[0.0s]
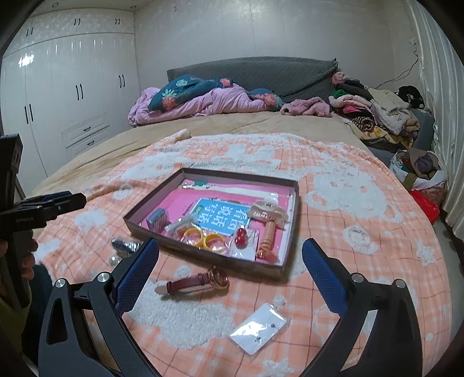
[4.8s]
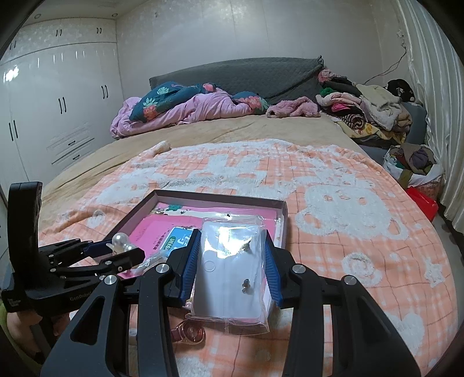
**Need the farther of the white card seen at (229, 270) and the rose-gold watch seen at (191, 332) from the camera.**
rose-gold watch

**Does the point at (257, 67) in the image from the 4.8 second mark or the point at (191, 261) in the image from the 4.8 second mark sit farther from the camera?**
point at (257, 67) in the image from the 4.8 second mark

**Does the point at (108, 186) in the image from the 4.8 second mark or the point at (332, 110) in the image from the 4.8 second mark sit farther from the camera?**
point at (332, 110) in the image from the 4.8 second mark

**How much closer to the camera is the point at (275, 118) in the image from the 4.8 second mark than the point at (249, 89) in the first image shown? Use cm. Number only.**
61

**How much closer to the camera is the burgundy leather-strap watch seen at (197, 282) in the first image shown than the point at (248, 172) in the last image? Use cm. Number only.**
30

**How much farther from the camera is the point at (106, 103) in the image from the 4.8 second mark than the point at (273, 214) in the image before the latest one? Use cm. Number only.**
168

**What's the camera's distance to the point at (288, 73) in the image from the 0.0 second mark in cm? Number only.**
160

